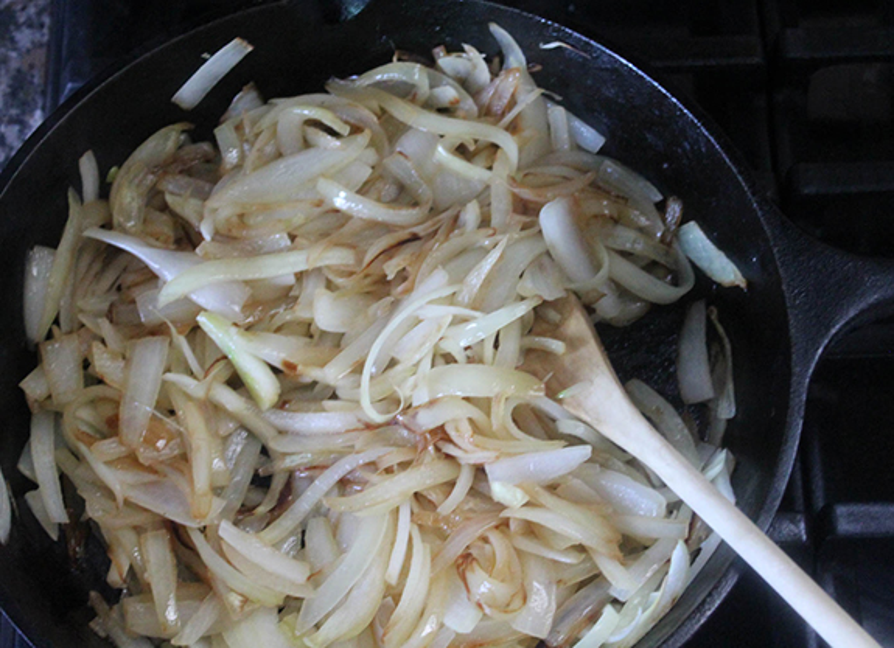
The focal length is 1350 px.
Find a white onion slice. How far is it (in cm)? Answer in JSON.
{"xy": [317, 493], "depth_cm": 47.3}
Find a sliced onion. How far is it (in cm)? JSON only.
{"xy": [249, 271], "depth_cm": 47.5}
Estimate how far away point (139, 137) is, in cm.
50.4
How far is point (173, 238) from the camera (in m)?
0.499
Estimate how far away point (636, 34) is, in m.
0.550
